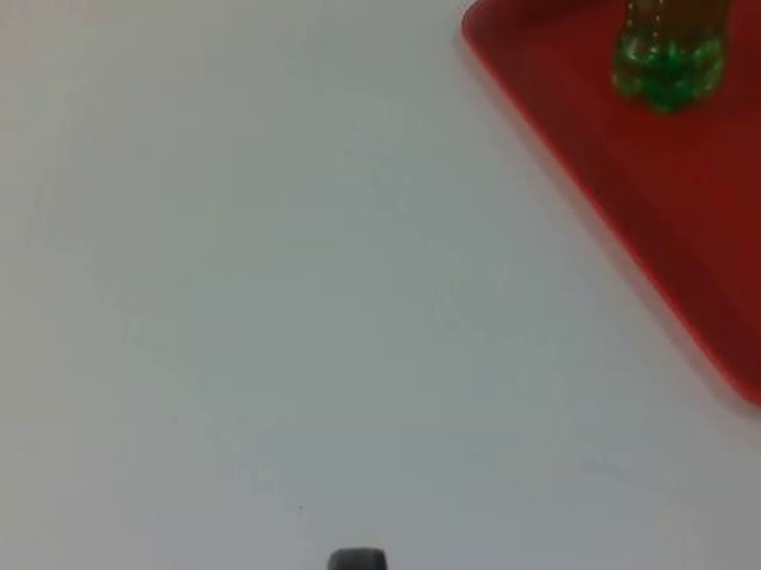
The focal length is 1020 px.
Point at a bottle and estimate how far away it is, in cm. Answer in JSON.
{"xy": [669, 52], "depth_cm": 57.2}
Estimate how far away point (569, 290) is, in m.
0.518
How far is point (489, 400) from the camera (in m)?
0.478
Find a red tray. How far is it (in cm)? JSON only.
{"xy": [736, 194], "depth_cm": 55.0}
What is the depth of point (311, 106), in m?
0.631
